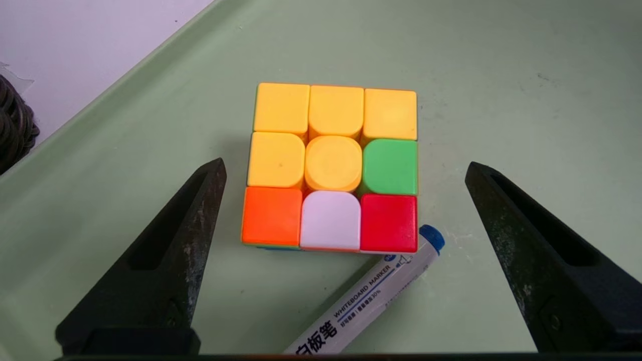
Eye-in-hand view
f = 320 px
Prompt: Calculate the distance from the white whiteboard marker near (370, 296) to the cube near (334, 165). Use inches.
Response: The distance is about 2.4 inches.

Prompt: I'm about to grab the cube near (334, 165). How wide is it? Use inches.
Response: Something like 0.7 inches.

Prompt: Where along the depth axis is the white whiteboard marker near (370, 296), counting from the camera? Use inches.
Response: 5.3 inches.

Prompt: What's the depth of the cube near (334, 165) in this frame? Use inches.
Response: The camera is 4.1 inches from the cube near (334, 165).

